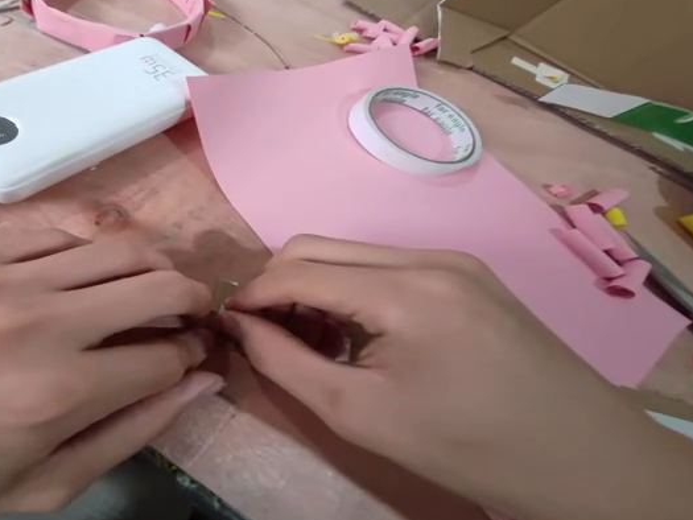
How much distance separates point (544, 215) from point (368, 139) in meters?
0.142

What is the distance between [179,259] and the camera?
0.193 metres

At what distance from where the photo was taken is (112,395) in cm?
11.2

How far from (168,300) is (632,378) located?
276 millimetres

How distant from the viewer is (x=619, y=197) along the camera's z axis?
0.399 metres

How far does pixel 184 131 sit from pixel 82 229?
100 millimetres

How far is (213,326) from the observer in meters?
0.188

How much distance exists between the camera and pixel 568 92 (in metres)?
0.402

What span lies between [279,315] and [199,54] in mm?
227

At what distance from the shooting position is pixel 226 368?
0.184 meters

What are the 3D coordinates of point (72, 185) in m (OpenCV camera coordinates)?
(-0.127, -0.043, 0.171)

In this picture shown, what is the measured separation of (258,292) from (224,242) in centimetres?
5.4

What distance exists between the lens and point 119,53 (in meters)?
0.176

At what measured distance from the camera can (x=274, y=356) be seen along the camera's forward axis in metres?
0.165

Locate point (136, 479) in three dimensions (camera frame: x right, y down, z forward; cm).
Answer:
(-7.9, 11.2, 16.8)

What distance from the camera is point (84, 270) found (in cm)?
12.0

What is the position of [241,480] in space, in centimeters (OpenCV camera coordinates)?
(-4.1, 10.9, 18.0)
